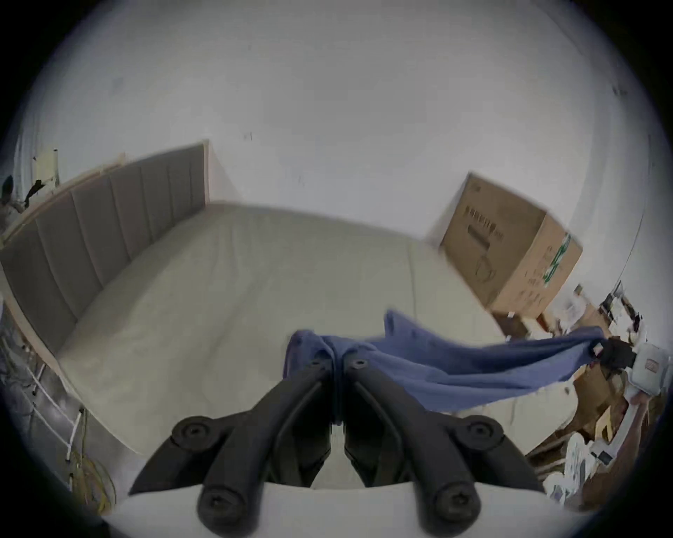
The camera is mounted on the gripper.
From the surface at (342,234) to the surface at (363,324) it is 54cm.
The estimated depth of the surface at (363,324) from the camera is 53cm.
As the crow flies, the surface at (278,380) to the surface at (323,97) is 115cm.
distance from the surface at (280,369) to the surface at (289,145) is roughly 102cm
